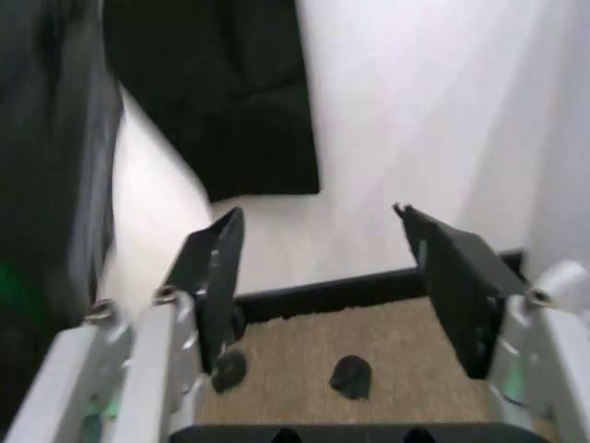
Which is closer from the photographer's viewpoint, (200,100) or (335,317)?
(200,100)

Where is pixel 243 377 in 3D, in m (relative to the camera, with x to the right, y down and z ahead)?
(-0.082, 0.203, 0.530)

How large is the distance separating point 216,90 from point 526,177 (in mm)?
483

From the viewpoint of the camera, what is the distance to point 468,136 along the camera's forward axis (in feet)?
1.459

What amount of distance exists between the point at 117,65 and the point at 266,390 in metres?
0.426

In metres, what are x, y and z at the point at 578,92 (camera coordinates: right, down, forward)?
(0.382, -0.130, 0.391)

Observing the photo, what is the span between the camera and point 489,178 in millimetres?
469

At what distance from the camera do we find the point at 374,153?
46.3 centimetres

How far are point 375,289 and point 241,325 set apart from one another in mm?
264

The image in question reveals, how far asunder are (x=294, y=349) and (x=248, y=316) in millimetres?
109

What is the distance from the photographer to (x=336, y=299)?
1.873ft

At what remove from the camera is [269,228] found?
52.3 cm

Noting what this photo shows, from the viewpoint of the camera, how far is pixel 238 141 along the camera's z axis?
430mm

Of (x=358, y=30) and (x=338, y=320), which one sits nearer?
(x=358, y=30)

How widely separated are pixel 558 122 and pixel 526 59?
0.091m

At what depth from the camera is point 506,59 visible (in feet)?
1.318

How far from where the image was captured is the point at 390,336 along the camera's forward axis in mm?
522

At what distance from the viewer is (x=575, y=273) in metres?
0.413

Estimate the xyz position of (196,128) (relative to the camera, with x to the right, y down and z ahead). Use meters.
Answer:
(-0.133, -0.102, 0.427)

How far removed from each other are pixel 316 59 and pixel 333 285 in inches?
11.80
